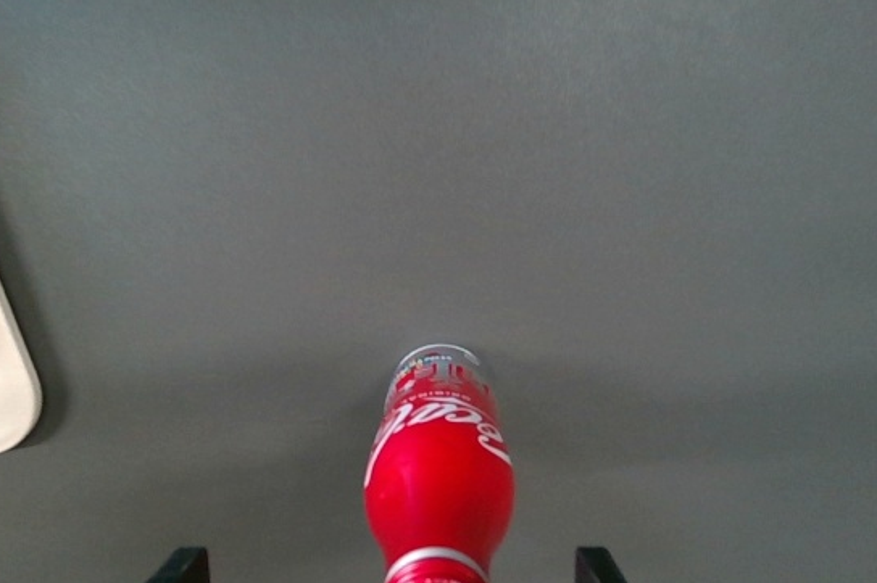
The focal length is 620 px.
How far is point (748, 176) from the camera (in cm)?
27.8
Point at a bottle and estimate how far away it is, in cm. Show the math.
Position in the image: (440, 490)
Edge pixels: (368, 521), (508, 521)
Span in the image = 508 - 368 = 140 px
Physical span: about 3.8 cm
Depth = focal length * physical span / span in the image = 620 * 3.8 / 140 = 16.8 cm
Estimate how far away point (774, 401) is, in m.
0.304
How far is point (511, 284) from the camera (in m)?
0.292
